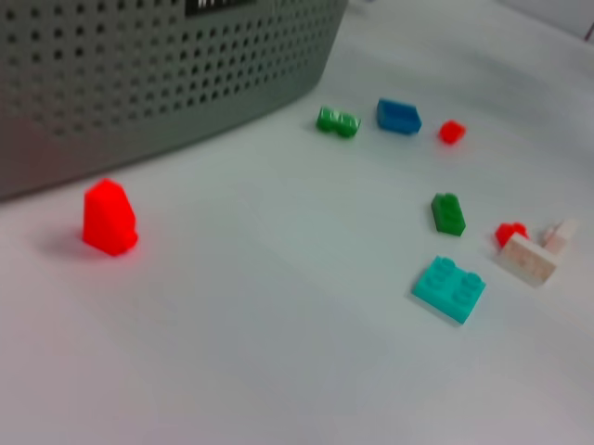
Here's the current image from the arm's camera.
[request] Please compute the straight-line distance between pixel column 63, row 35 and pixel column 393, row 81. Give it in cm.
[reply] 35.8
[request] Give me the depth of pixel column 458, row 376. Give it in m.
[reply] 0.275
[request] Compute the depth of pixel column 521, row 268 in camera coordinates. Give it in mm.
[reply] 357
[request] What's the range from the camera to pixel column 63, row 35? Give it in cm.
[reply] 24.9
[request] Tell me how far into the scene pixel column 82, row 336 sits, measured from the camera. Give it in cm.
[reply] 24.1
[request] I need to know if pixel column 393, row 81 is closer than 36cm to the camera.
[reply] no
